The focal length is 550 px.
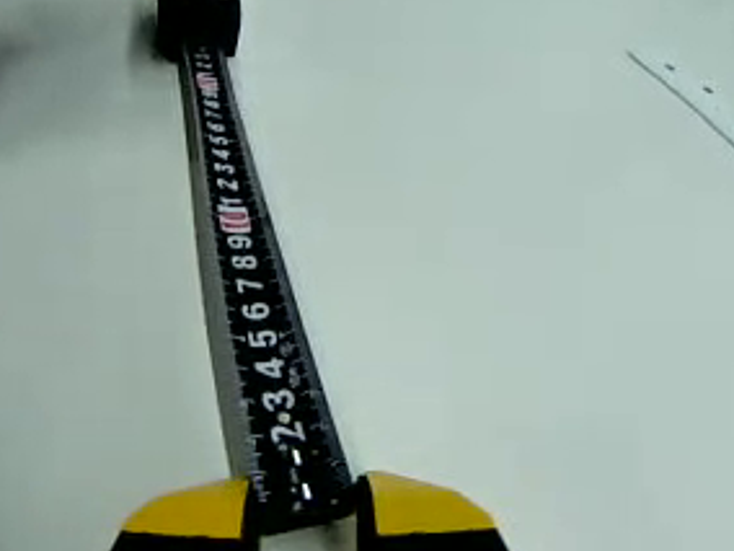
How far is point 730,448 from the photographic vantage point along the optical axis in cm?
15.4

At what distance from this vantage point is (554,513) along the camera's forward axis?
13.9cm

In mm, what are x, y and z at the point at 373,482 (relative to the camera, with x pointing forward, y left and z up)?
(103, -2, -41)

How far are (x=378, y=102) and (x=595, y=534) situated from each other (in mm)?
214

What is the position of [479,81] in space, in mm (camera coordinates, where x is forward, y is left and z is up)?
(291, -65, 108)

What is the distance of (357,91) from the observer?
26.9 cm

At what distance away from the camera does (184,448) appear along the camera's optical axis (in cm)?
13.9

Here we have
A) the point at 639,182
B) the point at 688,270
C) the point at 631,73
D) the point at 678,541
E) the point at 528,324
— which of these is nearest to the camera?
the point at 678,541

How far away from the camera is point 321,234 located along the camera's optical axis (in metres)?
0.198

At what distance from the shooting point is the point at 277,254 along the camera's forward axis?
173 mm

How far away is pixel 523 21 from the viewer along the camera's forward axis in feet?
1.203

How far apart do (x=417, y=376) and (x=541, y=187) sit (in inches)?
4.53

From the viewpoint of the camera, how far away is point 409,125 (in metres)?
0.253

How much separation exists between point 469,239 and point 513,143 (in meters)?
0.076

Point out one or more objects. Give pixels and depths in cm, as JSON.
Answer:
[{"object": "case", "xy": [200, 9], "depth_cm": 25.1}, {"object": "blade", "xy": [236, 283], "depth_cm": 16.0}]

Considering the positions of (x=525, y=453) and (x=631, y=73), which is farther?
(x=631, y=73)

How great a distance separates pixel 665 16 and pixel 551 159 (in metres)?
0.362

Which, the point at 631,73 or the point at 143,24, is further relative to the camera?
the point at 631,73
